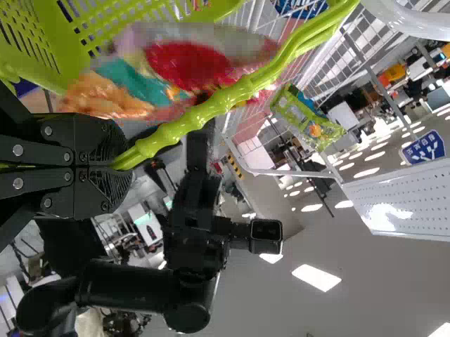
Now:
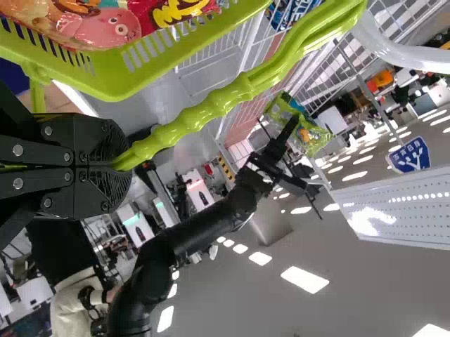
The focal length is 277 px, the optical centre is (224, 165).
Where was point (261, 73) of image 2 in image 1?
moved
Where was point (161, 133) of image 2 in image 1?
moved
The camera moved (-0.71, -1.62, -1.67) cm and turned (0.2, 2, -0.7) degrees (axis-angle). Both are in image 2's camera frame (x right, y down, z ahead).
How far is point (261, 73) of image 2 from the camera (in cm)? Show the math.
In image 1: it moved, so can't triangulate
Depth ≈ 17.8 cm
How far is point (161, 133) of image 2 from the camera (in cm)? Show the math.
In image 1: it moved, so can't triangulate
Depth ≈ 17.5 cm
